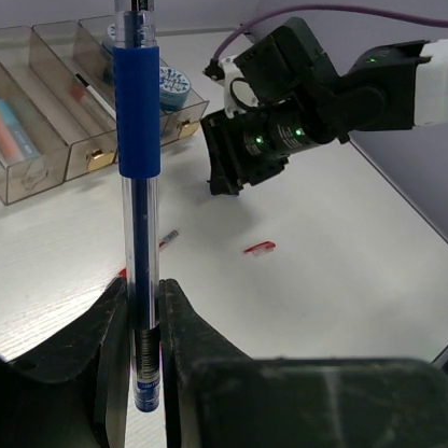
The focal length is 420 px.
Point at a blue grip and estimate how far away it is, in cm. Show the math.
Pixel: (136, 65)
Edge pixels: (136, 48), (138, 177)
Size in pixels = √((138 − 136)² + (177 − 48)²) = 129 px
Actual size ≈ 2.8 cm
Depth = focal length × actual size ÷ size in pixels = 420 × 2.8 ÷ 129 = 9.1 cm
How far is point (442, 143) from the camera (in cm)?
73.0
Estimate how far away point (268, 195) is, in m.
0.635
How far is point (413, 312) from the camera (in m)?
0.597
